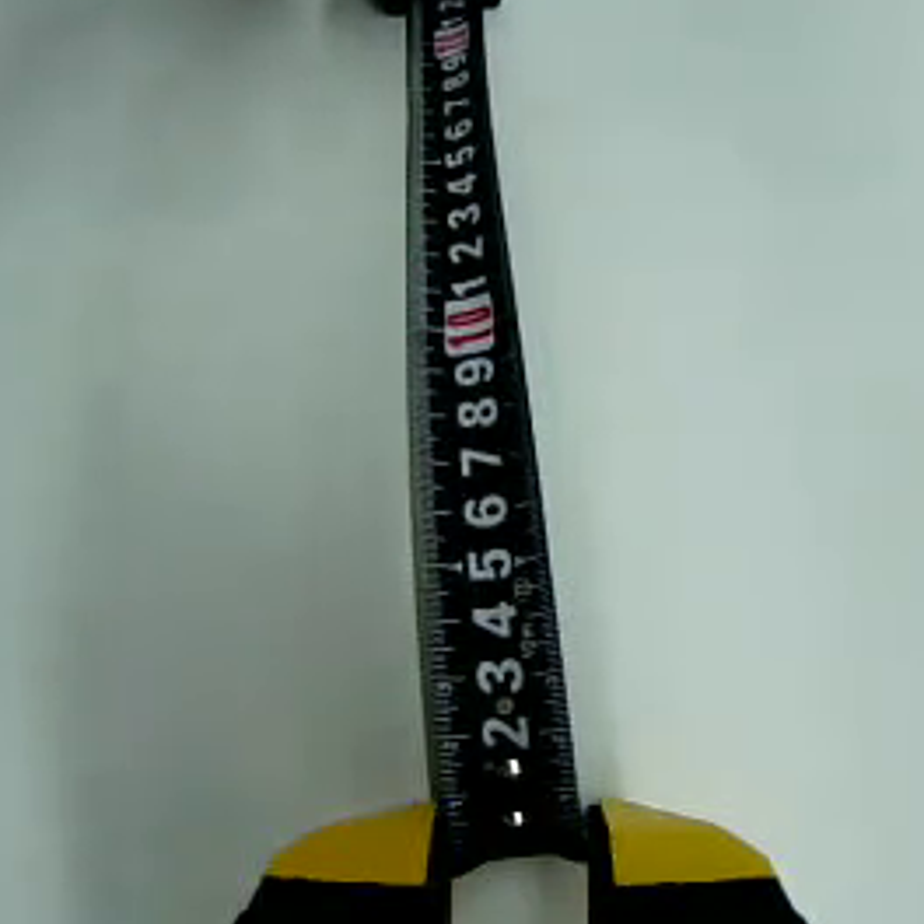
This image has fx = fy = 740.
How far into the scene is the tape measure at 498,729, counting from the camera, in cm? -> Looks like 11.5 cm.
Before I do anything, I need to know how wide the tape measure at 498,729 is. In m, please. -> 0.022 m, roughly.
